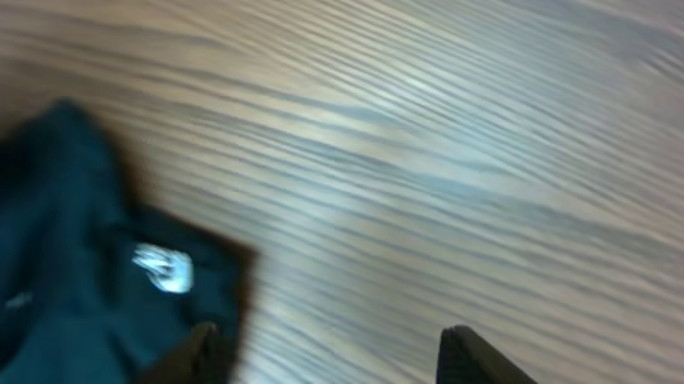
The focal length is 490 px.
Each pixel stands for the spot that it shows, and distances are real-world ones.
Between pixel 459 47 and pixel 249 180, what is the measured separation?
0.14 meters

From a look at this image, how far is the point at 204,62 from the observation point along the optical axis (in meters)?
0.28

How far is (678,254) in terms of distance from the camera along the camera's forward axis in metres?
0.26

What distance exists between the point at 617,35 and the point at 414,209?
0.14m

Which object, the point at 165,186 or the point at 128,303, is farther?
the point at 165,186

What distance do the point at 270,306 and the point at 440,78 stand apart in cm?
15.9

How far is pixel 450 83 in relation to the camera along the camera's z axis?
0.27 m

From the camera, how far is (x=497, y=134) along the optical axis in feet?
0.86

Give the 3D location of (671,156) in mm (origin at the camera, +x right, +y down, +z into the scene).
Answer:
(172, -19, 256)

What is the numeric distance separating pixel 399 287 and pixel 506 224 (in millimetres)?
67

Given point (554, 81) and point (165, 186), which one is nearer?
point (554, 81)

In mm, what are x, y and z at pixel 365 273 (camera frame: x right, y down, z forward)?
(13, 45, 273)

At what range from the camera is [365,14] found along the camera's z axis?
268mm

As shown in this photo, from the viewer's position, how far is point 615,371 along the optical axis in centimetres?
26.2

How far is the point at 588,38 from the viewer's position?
25.8 cm

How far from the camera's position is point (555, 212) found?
10.33 inches

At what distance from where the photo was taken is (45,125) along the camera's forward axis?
0.890ft

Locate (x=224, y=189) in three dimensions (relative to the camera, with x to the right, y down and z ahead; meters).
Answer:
(-0.068, -0.001, 0.279)

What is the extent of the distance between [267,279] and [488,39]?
0.18 metres

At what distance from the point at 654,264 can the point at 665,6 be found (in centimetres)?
13.6
